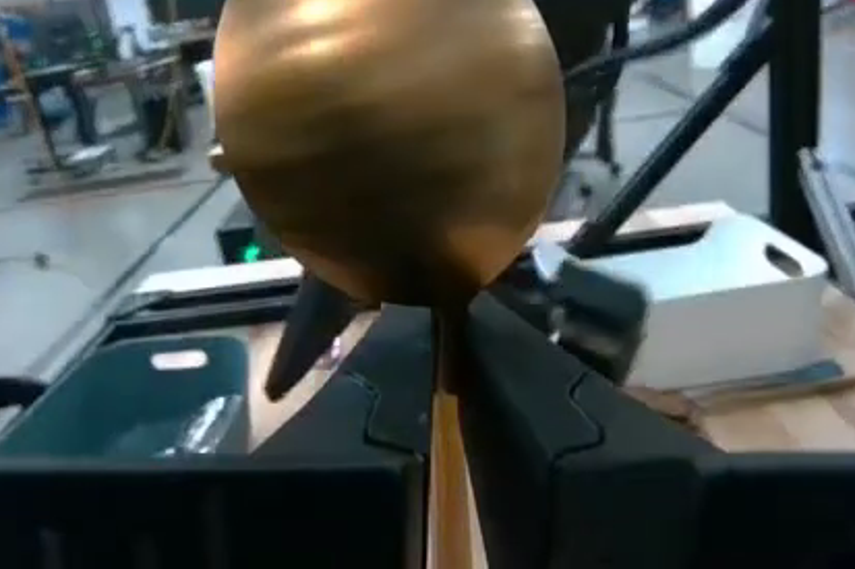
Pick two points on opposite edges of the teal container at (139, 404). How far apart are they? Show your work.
True size ≈ 15.7 cm
Opposite edges: (33, 405), (248, 393)
Apparent size = √((248 − 33)² + (405 − 393)²) = 215 px
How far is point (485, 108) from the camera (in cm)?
8.3
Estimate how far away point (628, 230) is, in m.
0.714
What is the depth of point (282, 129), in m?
0.085
